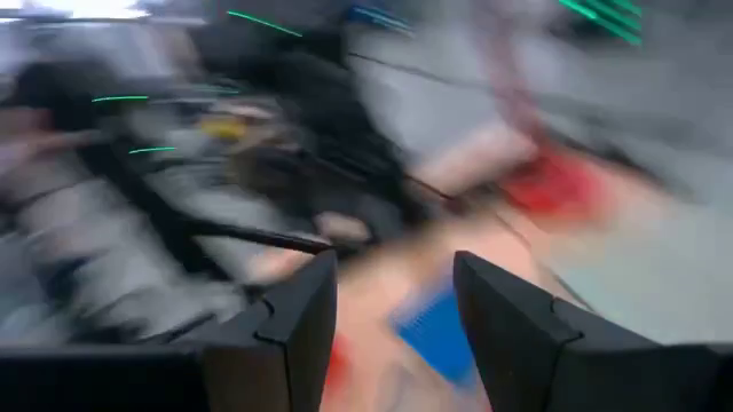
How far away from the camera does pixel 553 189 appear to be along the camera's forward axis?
0.668 meters

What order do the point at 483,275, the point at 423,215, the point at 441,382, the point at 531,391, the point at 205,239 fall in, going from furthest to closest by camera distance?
1. the point at 423,215
2. the point at 205,239
3. the point at 441,382
4. the point at 483,275
5. the point at 531,391

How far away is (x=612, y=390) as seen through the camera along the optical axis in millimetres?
46

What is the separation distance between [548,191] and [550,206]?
0.044 meters

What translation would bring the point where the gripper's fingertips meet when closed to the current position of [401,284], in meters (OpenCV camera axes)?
(0.054, 0.124, 0.549)

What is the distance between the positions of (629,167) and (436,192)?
1.185 ft

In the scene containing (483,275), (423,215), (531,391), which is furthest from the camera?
(423,215)

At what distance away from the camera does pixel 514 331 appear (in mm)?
70

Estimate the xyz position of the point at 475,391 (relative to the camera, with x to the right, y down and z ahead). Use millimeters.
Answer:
(138, 234, 459)

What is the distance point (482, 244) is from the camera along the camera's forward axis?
660 mm

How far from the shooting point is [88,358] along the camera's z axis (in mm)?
35

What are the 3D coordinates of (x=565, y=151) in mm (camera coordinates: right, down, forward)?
(415, -108, 767)

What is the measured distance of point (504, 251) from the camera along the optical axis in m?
0.629

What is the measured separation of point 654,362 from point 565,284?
55.6 centimetres

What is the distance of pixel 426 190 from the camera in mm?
860

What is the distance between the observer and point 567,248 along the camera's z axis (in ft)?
1.868

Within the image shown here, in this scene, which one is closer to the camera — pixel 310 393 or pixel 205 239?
pixel 310 393

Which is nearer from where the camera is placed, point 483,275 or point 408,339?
point 483,275

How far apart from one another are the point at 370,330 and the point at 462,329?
0.486ft

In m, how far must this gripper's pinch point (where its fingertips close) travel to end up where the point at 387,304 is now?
0.544

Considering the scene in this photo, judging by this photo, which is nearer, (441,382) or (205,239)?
(441,382)

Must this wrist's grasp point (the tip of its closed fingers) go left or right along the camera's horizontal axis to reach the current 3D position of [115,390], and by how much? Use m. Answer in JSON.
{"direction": "left", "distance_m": 0.034}

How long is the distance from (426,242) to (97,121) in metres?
0.565

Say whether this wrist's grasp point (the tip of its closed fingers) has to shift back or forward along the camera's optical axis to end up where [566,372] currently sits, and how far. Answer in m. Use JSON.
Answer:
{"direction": "back", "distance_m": 0.054}

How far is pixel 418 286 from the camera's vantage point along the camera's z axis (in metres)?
0.638

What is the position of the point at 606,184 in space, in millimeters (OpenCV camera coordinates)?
(424, -33, 648)

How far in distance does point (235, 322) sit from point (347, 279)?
2.186 ft
